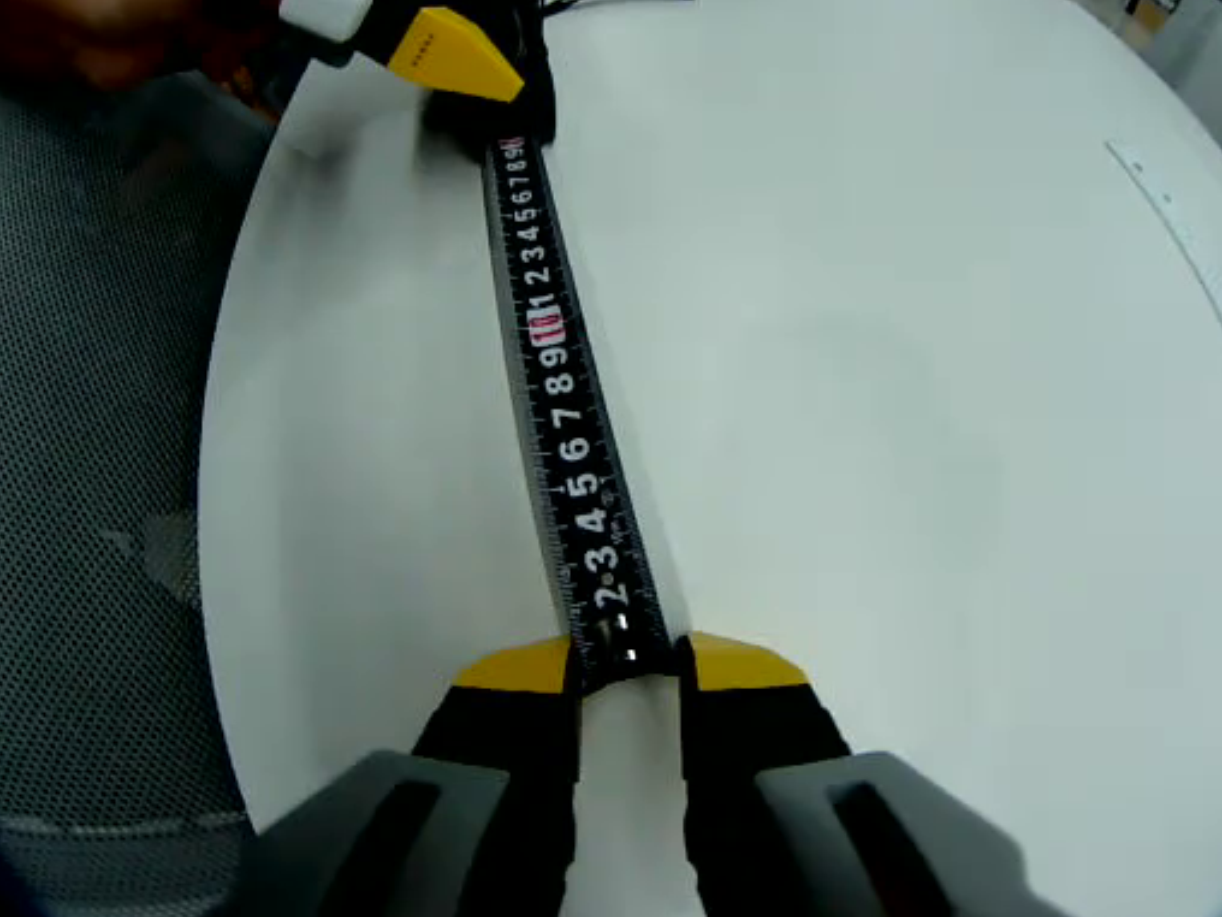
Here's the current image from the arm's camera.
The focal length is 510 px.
Query: Across, is the numbered dark blade bigger than 0.5 in? Write 1 for yes and 0 for no.
Result: 1
